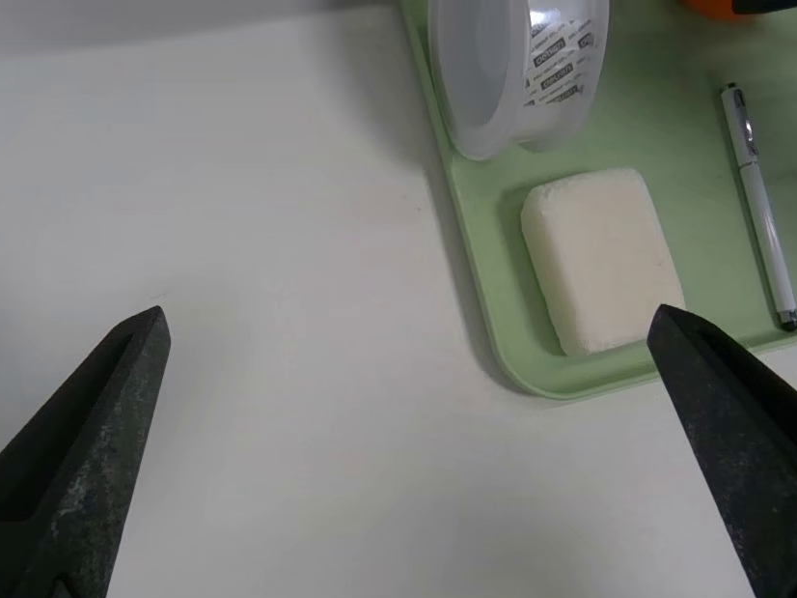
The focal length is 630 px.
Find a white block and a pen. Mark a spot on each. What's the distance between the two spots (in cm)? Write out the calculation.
White block: pixel (602, 255), depth ≈ 29.4 cm
Pen: pixel (759, 204), depth ≈ 33.3 cm
Gap in the image plane ≈ 10.7 cm
Depth gap = 33.3 - 29.4 = 3.9 cm
Distance = sqrt(gap in the image plane^2 + depth gap^2) = sqrt(10.7^2 + 3.9^2) = 11.4 cm
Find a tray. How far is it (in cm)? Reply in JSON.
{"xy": [512, 309], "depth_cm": 31.3}
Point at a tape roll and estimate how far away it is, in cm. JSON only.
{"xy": [519, 67], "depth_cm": 23.8}
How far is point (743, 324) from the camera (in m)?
0.329
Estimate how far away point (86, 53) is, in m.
0.308
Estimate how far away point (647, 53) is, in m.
0.345
